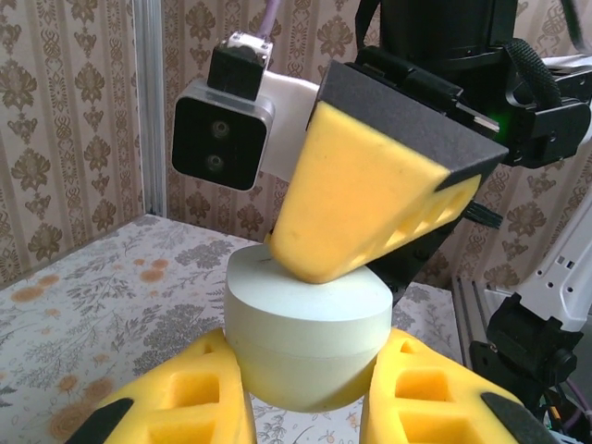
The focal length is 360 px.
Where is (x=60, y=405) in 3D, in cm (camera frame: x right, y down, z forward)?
(-26.6, 20.4, 39.8)

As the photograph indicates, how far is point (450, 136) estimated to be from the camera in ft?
0.305

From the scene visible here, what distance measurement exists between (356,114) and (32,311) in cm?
61.5

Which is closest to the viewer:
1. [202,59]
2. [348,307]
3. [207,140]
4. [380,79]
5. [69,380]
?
[348,307]

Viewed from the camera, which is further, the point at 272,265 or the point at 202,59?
the point at 202,59

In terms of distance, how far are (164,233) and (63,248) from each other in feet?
0.622

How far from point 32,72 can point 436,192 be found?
0.706 m

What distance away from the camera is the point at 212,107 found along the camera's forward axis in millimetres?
153

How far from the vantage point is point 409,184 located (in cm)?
7.8

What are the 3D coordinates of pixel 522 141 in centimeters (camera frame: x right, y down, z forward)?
(12.9, -4.7, 20.7)

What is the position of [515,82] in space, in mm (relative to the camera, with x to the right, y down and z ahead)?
(128, -82, 210)

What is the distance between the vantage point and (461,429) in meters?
0.056

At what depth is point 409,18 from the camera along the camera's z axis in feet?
0.573

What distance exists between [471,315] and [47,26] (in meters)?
0.866

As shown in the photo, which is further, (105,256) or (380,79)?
(105,256)

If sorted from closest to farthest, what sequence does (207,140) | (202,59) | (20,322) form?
(207,140) < (20,322) < (202,59)

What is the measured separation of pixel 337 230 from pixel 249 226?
0.806 metres

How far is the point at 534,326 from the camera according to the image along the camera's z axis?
15.92 inches

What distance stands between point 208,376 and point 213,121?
117 millimetres

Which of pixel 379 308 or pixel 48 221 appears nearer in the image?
pixel 379 308

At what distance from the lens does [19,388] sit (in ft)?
1.346

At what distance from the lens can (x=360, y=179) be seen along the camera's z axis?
0.079m

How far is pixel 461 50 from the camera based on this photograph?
17.7 cm
